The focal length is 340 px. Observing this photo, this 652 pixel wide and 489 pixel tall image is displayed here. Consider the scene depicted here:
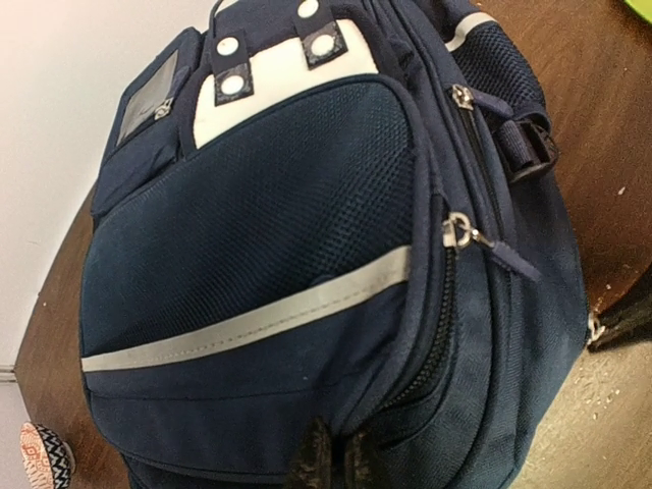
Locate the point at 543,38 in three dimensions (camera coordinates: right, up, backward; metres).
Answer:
(0.199, 0.207, -0.240)

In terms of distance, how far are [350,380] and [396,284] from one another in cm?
3.3

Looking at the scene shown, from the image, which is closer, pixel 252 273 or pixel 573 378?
pixel 252 273

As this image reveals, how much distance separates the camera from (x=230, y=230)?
0.15 m

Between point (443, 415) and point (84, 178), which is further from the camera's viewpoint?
point (84, 178)

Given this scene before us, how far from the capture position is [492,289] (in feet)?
0.35

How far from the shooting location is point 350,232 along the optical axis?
11.7 centimetres

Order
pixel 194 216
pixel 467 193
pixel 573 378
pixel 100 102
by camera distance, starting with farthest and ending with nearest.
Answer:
pixel 100 102, pixel 573 378, pixel 194 216, pixel 467 193

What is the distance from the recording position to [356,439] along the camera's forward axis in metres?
0.08

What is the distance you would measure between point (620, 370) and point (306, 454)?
0.23 meters

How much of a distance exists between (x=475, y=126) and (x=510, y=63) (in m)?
0.07

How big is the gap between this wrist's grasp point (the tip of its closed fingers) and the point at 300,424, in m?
0.03

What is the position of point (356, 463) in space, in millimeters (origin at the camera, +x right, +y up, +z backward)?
(5, -47, -68)

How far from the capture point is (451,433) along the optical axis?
3.64 inches

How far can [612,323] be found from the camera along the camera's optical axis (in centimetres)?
12.6

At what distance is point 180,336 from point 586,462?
10.80 inches

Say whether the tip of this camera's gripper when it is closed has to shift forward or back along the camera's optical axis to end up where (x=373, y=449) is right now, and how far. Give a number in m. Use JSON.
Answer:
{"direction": "back", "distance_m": 0.020}

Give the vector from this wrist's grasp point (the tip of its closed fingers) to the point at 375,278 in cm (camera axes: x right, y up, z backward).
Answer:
(1.2, 4.5, -1.5)

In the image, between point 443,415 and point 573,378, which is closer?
point 443,415

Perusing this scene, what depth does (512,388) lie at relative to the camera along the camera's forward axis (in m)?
0.10

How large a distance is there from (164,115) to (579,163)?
30.5 centimetres

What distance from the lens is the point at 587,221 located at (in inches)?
8.01

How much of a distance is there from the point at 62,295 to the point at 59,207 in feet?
0.46

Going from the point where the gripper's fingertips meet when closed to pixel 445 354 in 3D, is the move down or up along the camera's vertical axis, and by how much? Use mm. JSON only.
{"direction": "up", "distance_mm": 24}

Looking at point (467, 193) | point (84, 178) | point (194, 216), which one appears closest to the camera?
point (467, 193)

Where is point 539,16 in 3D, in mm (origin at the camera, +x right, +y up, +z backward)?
(207, 240, -245)

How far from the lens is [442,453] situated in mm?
92
